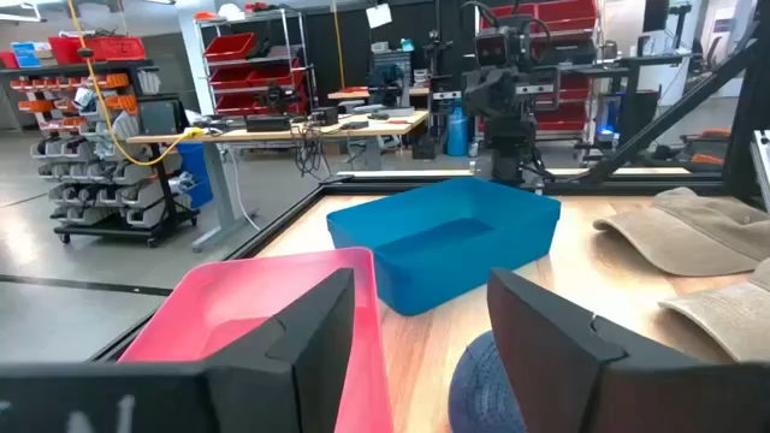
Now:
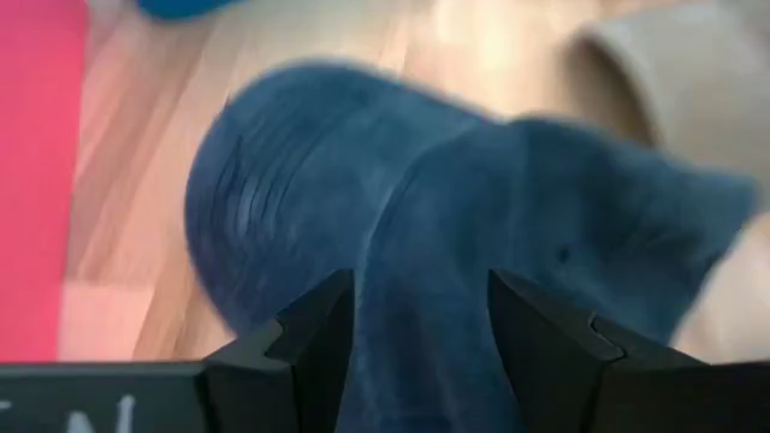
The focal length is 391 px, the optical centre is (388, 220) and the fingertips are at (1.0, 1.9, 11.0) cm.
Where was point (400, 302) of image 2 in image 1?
out of view
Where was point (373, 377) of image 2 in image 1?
out of view
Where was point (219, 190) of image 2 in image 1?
[469, 390]
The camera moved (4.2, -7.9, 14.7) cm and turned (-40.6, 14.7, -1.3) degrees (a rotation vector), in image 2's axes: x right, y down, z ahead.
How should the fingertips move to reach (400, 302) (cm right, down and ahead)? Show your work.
In image 1: out of view, so can't triangulate
Depth by eye ≈ 12.7 cm
Right of the camera = (x - centre x) * depth / focal length = (400 - 388) * 12.7 / 391 = 0.4 cm
Down from the camera = (y - centre y) * depth / focal length = (302 - 220) * 12.7 / 391 = 2.7 cm
Offset = (right, down, depth) - fingertips = (0.4, 2.7, 12.7) - (1.0, 1.9, 11.0) = (-0.6, 0.8, 1.7) cm
Between the fingers? maybe
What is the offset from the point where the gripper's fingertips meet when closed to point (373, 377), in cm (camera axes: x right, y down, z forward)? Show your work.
In image 1: out of view, so can't triangulate
Depth by eye ≈ 12.6 cm
Right of the camera = (x - centre x) * depth / focal length = (373 - 388) * 12.6 / 391 = -0.5 cm
Down from the camera = (y - centre y) * depth / focal length = (377 - 220) * 12.6 / 391 = 5.1 cm
Offset = (right, down, depth) - fingertips = (-0.5, 5.1, 12.6) - (1.0, 1.9, 11.0) = (-1.5, 3.2, 1.6) cm
Between the fingers? no
